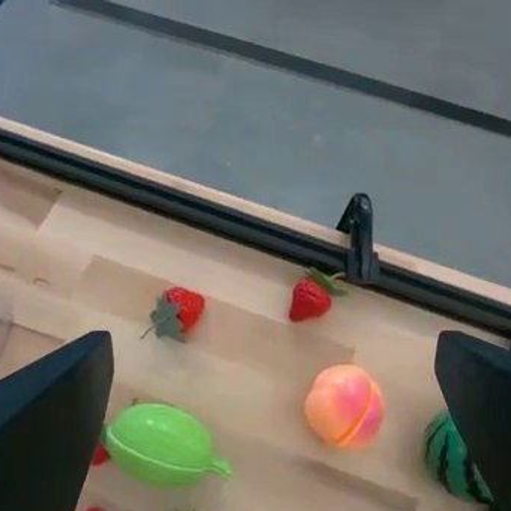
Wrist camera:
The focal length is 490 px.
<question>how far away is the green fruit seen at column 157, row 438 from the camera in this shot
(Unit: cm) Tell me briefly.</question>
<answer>Roughly 30.7 centimetres from the viewpoint.</answer>
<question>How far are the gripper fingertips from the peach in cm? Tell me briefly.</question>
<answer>22.9 centimetres in a straight line.</answer>
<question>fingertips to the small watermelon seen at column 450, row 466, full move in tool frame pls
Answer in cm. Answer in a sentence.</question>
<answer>Move 11.7 centimetres right, 16.4 centimetres down and 14.3 centimetres forward.</answer>
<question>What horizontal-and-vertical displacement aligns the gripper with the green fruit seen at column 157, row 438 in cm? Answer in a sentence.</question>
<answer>Adjust 6.5 centimetres left and 15.1 centimetres down.</answer>
